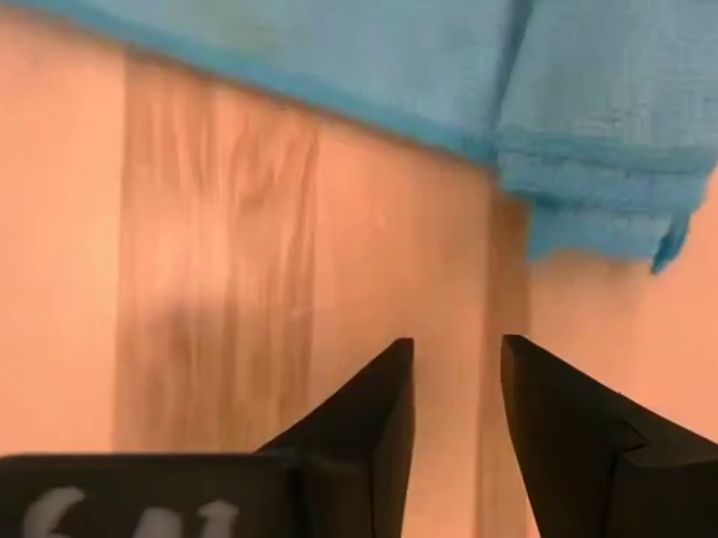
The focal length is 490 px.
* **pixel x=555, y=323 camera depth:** 12.1 centimeters
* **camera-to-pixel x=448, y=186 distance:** 12.0 centimeters
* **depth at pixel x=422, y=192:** 11.9 centimeters
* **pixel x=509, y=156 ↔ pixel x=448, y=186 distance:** 1.6 centimeters
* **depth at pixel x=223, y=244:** 11.8 centimeters
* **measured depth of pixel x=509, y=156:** 11.5 centimeters
